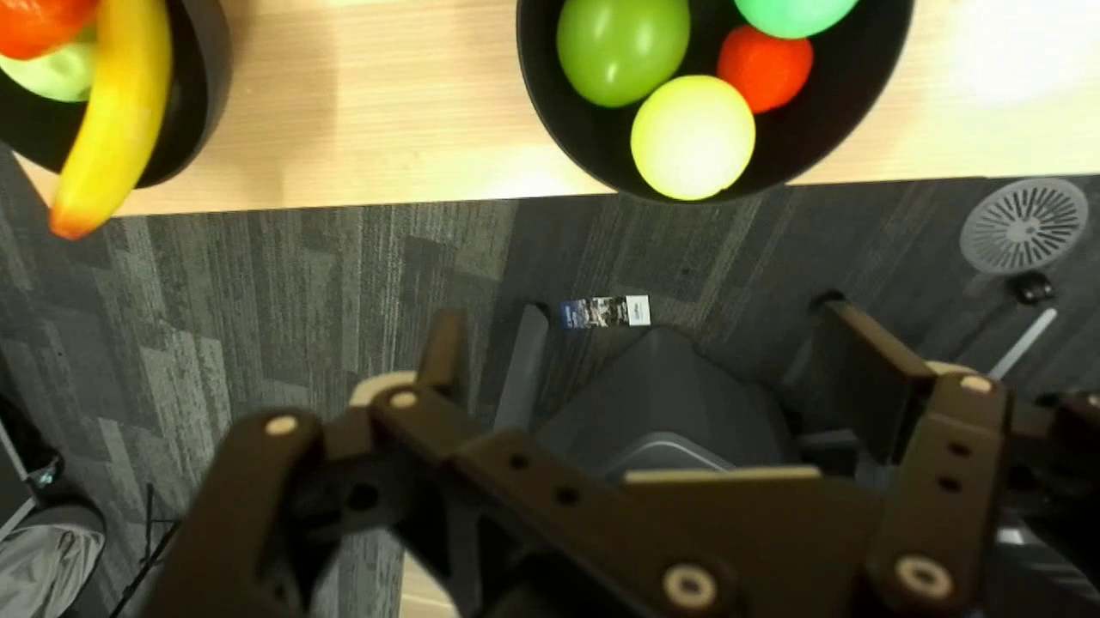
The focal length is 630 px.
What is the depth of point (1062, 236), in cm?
126.8
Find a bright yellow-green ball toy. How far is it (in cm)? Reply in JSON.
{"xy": [693, 136], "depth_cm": 29.5}
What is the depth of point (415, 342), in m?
1.643
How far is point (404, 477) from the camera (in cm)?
11.3
